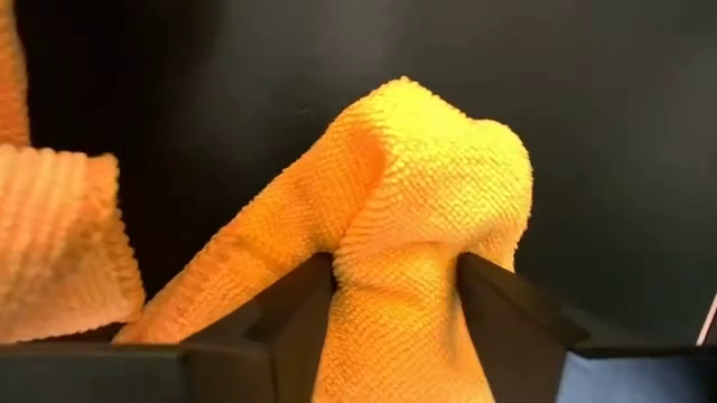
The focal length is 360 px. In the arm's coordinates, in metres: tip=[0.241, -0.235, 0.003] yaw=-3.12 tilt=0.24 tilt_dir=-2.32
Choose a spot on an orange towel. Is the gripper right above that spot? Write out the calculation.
Orange towel: at (391, 302)
Spot straight below the gripper: (394, 268)
Offset right in the picture ≈ -0.004 m
Offset up in the picture ≈ -0.005 m
Picture right, in the arm's axes = (cos(yaw), sin(yaw)) = (cos(-3.12), sin(-3.12)) = (-1.000, -0.022)
Picture up, in the arm's axes = (-sin(yaw), cos(yaw)) = (0.022, -1.000)
Move = offset right * picture right + offset up * picture up = -0.004 * (-1.000, -0.022) + (-0.005) * (0.022, -1.000) = (0.004, 0.005) m
Target = tip + move = (0.241, -0.235) + (0.004, 0.005) = (0.245, -0.230) m
Length of the move = sqrt(0.004^2 + 0.005^2) = 0.006 m
Lined up (within 0.02 m)? 0.006 < 0.02, so yes
